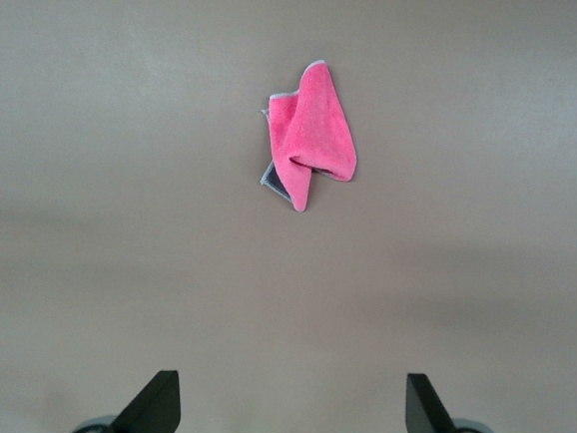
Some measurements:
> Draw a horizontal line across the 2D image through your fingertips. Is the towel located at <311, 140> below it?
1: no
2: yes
1: no
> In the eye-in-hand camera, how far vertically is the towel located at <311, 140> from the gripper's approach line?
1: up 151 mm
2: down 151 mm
1: up 151 mm
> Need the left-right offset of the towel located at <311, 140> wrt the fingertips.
right 1 mm
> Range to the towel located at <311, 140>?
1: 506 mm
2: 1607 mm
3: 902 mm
1: 506 mm
